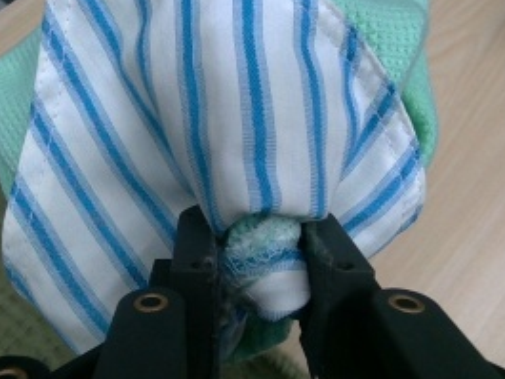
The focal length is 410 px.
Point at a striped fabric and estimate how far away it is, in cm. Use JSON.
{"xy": [218, 103], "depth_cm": 8.2}
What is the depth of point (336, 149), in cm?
8.7
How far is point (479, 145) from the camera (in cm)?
32.2
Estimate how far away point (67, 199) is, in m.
0.110
